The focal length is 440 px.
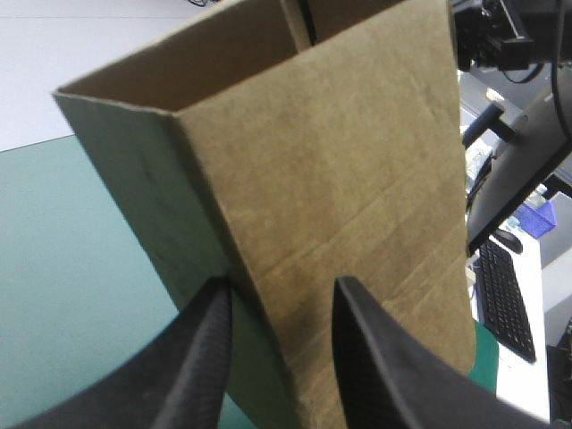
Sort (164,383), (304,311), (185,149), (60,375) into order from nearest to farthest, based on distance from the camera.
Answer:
1. (164,383)
2. (185,149)
3. (304,311)
4. (60,375)

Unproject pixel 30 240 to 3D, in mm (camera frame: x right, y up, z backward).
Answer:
(-286, -55, -508)

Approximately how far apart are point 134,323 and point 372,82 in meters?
0.444

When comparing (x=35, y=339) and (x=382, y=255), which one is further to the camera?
(x=35, y=339)

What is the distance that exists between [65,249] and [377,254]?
46.7 cm

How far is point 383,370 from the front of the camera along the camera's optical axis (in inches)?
2.93

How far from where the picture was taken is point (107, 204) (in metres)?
0.602

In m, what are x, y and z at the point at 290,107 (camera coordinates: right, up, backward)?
(0.002, 0.021, -0.112)

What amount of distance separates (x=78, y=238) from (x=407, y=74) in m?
0.498

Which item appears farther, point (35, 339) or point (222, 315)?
point (35, 339)

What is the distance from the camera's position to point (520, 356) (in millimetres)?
777

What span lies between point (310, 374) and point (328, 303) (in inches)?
0.92

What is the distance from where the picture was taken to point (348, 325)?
0.323ft

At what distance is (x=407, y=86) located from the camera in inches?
5.76

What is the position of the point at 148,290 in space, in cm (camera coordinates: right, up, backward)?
(-16.0, -11.8, -53.1)

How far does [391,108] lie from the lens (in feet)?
0.467

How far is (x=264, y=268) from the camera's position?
0.116 m

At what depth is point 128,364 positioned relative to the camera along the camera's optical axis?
0.077 metres

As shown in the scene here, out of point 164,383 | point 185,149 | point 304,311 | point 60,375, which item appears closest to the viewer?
point 164,383

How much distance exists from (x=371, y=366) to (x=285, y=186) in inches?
2.01

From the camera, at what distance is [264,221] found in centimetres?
11.2

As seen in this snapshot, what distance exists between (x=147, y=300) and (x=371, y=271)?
1.395 feet
